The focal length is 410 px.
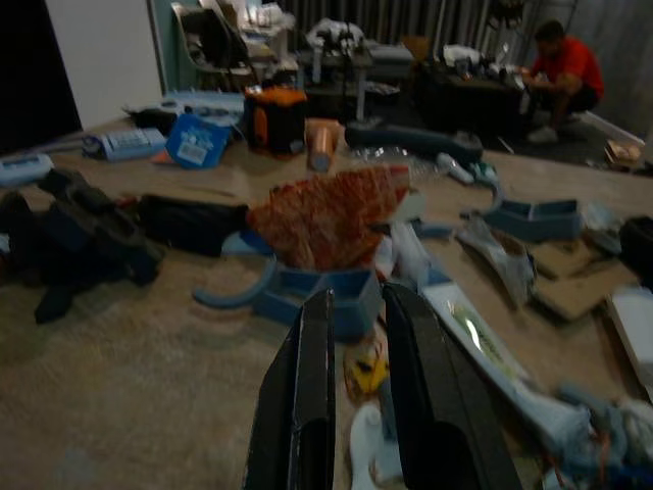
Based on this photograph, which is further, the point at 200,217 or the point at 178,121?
the point at 178,121

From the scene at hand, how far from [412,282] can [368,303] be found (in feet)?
0.222

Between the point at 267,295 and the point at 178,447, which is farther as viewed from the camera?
the point at 267,295

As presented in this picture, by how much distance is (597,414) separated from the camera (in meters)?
0.245

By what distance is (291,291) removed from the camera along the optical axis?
1.098ft

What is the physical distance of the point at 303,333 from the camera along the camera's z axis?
85 mm

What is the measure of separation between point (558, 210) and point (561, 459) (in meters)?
0.287

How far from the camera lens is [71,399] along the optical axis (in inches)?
9.73

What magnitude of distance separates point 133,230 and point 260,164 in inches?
9.89

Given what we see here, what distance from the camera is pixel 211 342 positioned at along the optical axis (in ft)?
0.956

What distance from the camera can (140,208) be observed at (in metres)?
0.387

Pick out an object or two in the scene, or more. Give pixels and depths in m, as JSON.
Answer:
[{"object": "small yellow scrap", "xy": [365, 372], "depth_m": 0.267}]

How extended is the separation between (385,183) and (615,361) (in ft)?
0.706

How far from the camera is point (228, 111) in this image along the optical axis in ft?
2.319

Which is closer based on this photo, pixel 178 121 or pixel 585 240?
pixel 585 240

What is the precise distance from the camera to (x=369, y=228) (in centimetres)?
34.1

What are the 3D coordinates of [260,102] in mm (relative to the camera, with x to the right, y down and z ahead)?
(-88, -182, 558)

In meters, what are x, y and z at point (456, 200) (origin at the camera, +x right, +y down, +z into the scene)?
(0.157, -0.046, 0.504)
